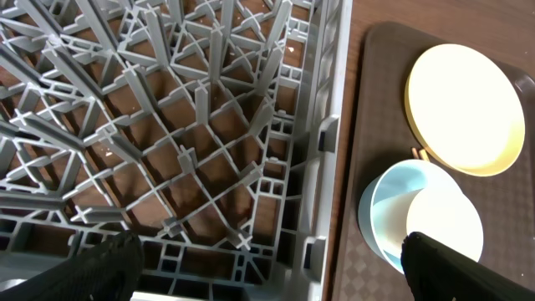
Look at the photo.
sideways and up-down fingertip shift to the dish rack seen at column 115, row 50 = 6 inches to the left; 2 inches up
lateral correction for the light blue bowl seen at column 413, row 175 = right
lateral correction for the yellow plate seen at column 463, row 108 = 11 inches to the right
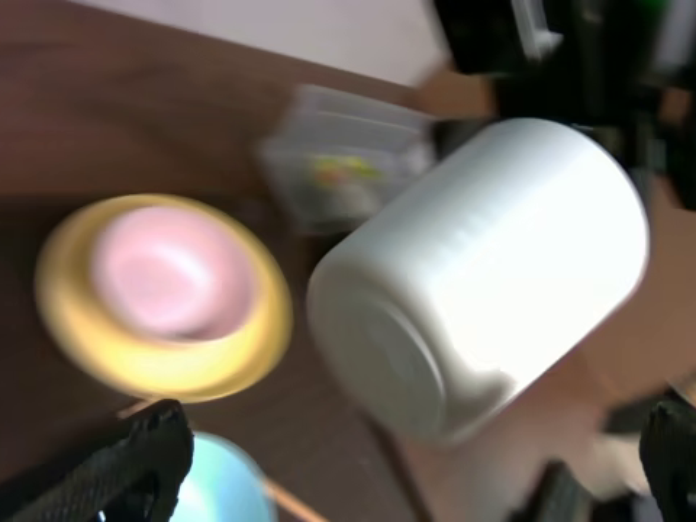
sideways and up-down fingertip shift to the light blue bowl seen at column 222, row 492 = 5 inches to the left; 8 inches down
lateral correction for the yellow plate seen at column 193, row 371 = left
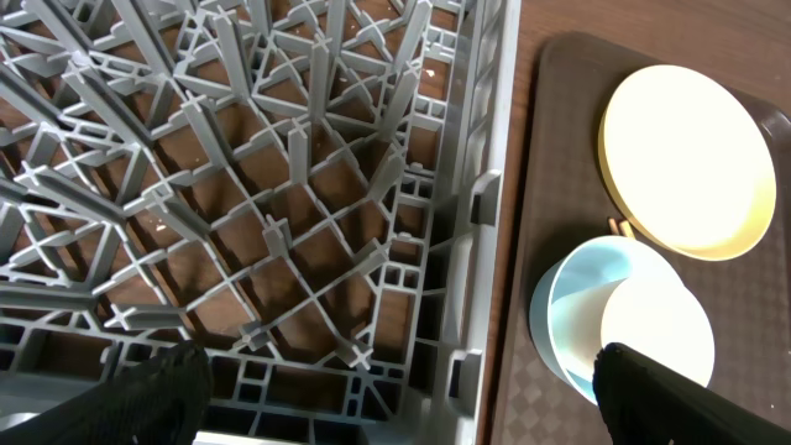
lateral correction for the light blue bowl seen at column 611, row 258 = right
